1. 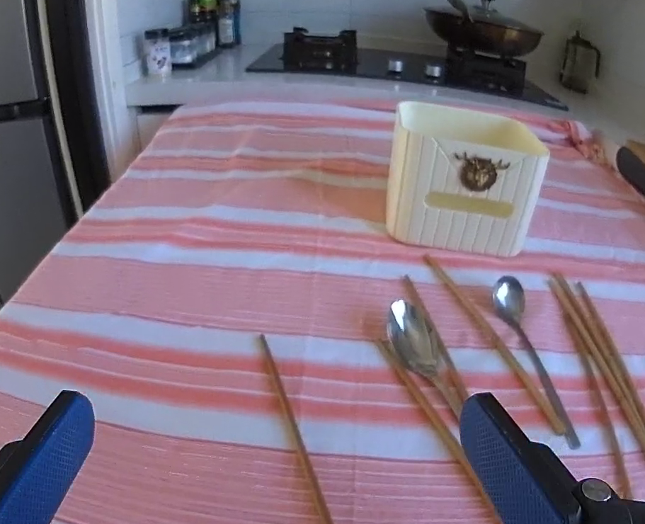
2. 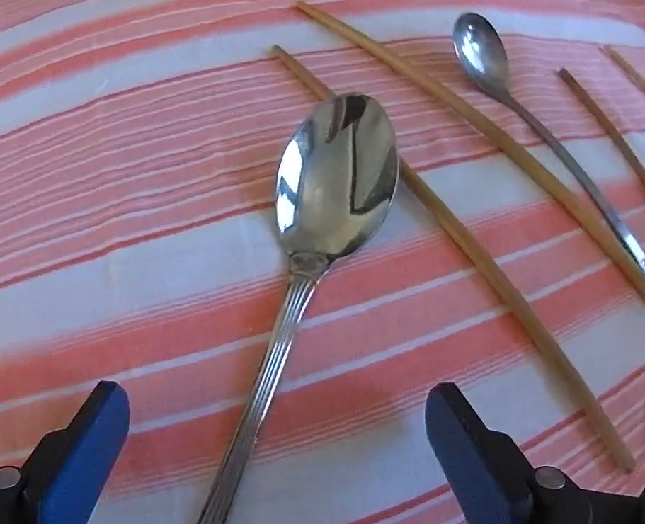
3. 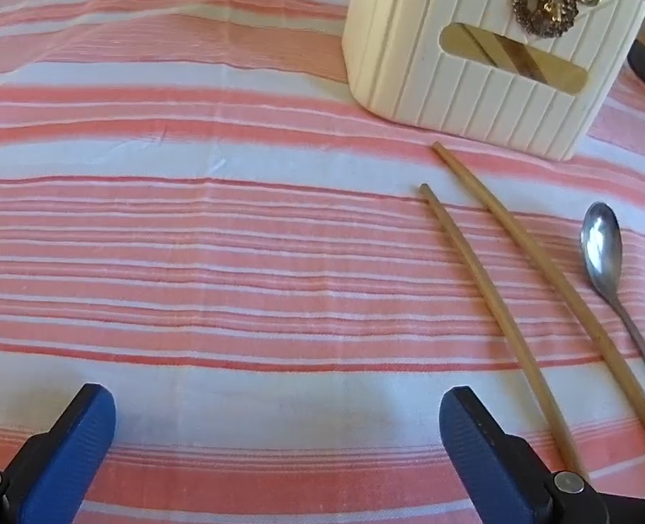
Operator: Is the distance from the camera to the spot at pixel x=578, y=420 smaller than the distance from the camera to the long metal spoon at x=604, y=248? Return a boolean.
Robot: true
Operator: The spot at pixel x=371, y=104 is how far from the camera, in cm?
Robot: ~23.2 centimeters
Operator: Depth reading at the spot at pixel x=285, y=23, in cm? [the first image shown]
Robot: ~124.5 centimeters
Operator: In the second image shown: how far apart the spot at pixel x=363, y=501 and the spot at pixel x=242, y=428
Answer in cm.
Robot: ~4.1 centimeters
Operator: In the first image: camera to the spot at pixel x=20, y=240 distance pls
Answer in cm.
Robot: ~101.2 centimeters
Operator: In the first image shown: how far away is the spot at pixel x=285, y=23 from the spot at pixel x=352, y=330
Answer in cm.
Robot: ~121.1 centimeters
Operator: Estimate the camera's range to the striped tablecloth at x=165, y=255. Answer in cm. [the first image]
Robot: ~42.4 centimeters
